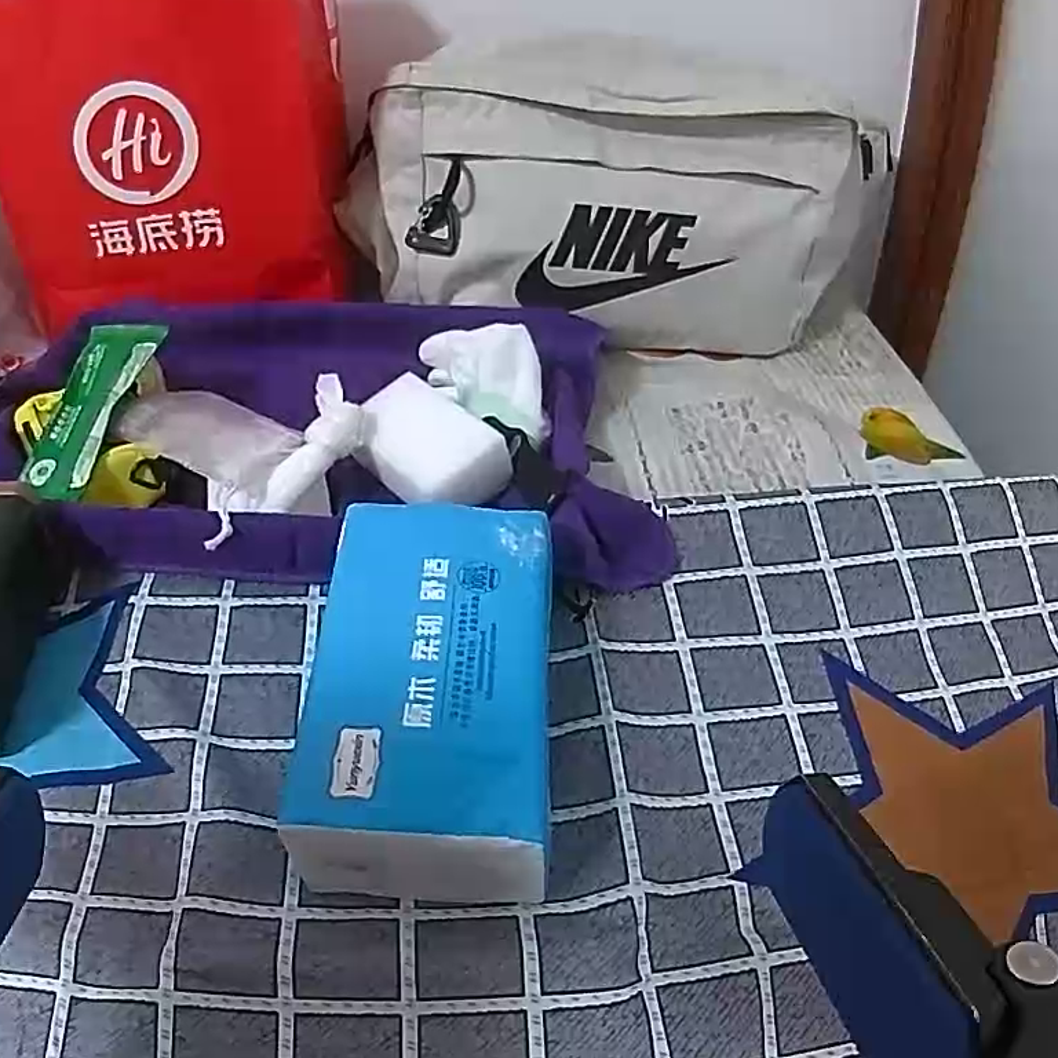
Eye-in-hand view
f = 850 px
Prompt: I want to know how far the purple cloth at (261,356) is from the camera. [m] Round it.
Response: 0.55m.

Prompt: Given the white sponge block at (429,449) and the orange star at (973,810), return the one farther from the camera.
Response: The white sponge block.

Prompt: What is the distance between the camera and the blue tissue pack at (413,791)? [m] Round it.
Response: 0.27m.

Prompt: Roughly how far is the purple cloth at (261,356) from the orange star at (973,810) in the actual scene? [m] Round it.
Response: 0.49m.

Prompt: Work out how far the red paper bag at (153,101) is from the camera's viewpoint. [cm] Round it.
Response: 46cm.

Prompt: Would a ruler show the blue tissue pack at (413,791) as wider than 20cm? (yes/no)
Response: No.

